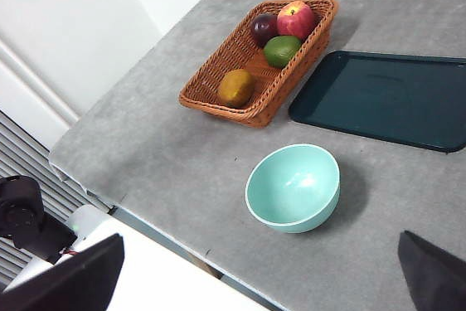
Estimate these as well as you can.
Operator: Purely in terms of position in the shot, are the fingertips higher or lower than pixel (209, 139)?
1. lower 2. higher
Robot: 1
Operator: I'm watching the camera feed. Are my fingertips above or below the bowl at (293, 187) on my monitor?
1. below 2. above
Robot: 1
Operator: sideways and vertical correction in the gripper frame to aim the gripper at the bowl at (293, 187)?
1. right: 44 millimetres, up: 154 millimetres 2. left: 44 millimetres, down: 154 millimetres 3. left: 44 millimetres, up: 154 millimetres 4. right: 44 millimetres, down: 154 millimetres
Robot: 4
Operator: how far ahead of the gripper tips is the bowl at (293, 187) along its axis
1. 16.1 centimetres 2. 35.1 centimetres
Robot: 2
